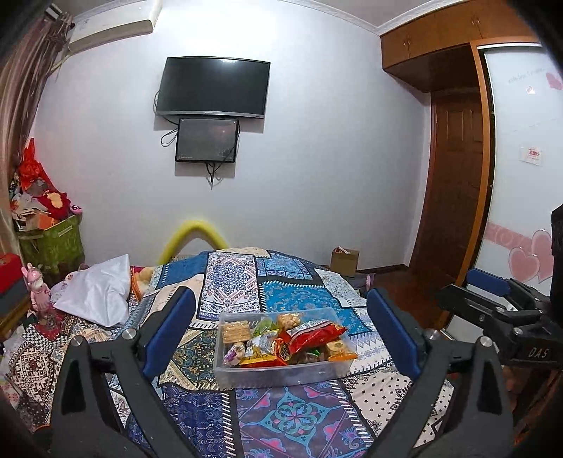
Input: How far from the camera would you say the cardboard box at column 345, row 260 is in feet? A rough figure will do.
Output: 5 feet
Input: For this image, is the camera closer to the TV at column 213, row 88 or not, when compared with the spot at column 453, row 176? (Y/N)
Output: Y
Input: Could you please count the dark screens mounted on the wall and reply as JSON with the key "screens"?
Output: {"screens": 2}
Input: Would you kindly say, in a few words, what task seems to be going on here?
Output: Handling packaged snacks in a container
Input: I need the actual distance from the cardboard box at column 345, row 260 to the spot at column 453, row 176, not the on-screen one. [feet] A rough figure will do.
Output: 4 feet
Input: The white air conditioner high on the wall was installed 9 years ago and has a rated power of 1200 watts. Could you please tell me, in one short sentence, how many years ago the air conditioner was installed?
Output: The air conditioner was installed 9 years ago.
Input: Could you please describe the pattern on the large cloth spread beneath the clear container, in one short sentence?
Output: It has a patchwork-style pattern of ornate floral and geometric designs.
